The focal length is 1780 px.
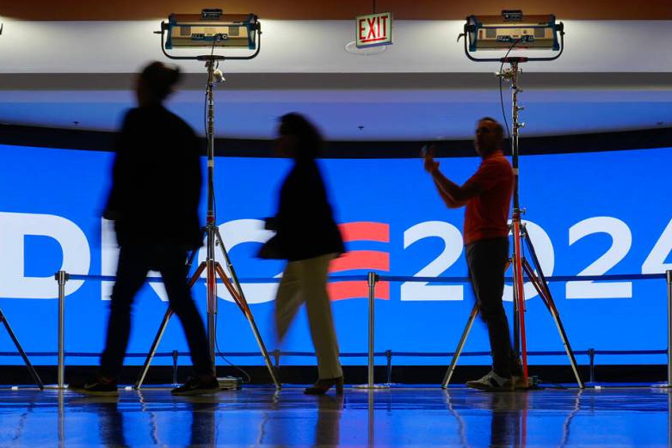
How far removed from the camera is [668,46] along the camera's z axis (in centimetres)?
1224

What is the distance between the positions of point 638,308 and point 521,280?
7671 millimetres

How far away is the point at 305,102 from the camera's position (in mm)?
13587

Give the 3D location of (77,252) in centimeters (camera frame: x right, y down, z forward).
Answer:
(-254, 28, 1740)

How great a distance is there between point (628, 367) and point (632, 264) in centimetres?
103

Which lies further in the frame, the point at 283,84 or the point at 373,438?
the point at 283,84

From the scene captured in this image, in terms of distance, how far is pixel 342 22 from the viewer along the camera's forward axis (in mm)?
12245

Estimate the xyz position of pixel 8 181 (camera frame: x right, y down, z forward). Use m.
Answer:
(-3.16, -0.41, 17.14)

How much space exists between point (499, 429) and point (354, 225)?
13.7m

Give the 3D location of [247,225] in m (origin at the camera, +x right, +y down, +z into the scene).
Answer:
(-0.90, 0.02, 18.07)

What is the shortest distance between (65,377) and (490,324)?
29.8 ft

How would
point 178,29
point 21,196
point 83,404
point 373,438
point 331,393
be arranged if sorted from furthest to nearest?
point 21,196, point 178,29, point 331,393, point 83,404, point 373,438

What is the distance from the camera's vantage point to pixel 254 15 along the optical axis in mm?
11317

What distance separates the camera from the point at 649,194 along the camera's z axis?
17643 millimetres

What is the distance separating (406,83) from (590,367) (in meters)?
5.76

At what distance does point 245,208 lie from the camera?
18.1 meters

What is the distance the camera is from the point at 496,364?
28.4 feet

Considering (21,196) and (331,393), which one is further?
(21,196)

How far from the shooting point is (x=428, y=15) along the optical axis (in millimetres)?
12242

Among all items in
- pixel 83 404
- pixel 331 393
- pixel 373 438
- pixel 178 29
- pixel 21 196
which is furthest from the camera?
pixel 21 196

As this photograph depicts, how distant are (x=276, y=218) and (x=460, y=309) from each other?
10639mm

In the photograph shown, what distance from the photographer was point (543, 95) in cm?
1269
